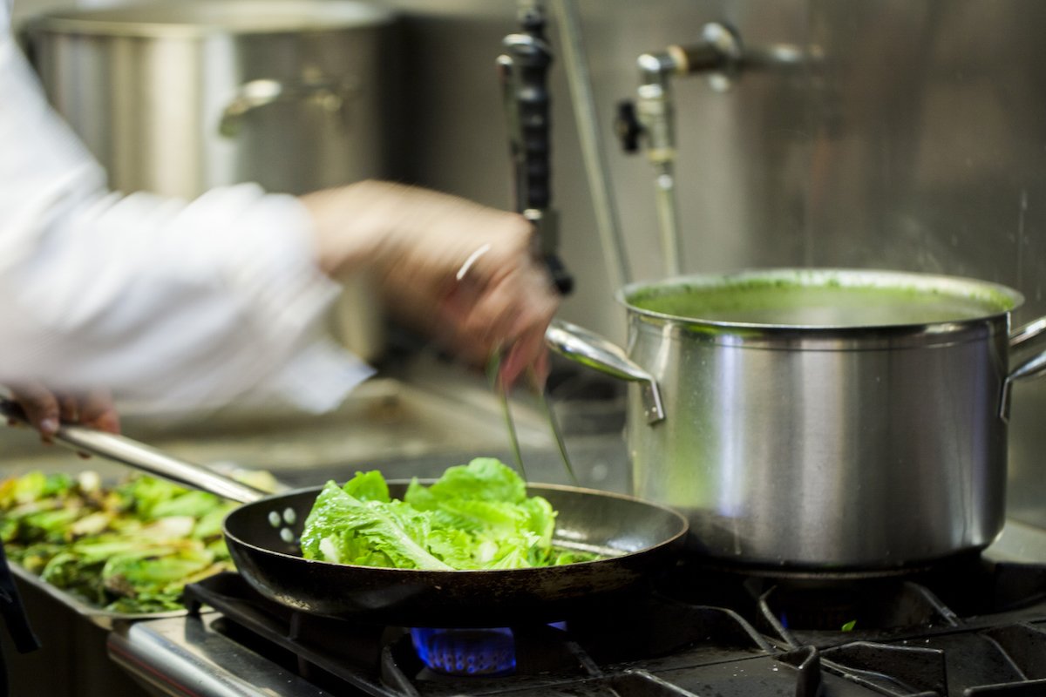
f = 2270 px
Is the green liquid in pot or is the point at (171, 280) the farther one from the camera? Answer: green liquid in pot
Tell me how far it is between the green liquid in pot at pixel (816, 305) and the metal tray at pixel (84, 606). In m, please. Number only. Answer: 0.54
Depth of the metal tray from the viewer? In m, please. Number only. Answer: 1.54
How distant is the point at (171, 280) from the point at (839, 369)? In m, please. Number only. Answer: 0.40
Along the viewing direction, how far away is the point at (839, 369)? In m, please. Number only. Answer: 1.37
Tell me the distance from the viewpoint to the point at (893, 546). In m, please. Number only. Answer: 1.40
